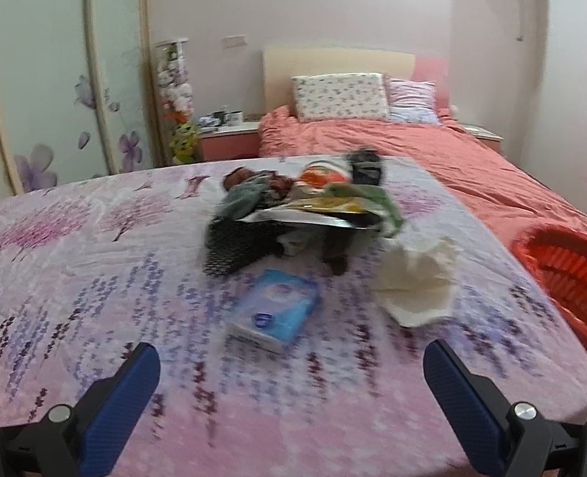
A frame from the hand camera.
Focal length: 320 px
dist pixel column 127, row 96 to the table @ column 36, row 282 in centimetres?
185.2 cm
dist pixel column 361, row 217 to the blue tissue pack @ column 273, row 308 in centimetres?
10.5 cm
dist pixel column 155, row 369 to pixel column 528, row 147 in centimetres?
349.9 cm
